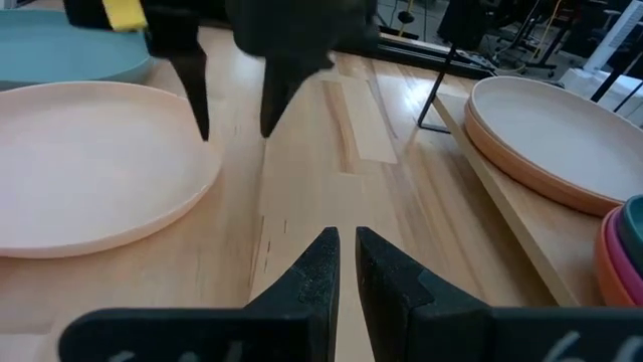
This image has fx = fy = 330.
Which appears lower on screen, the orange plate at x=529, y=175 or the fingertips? the fingertips
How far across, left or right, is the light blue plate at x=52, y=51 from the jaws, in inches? 11.4 in to the left
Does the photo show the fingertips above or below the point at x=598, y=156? below
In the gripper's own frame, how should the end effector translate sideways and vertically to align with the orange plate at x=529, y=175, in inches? 5.9 in to the right and 1.1 in down
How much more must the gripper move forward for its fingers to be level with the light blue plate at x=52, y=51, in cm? about 26.7 cm
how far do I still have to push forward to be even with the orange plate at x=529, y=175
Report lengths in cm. about 14.0 cm
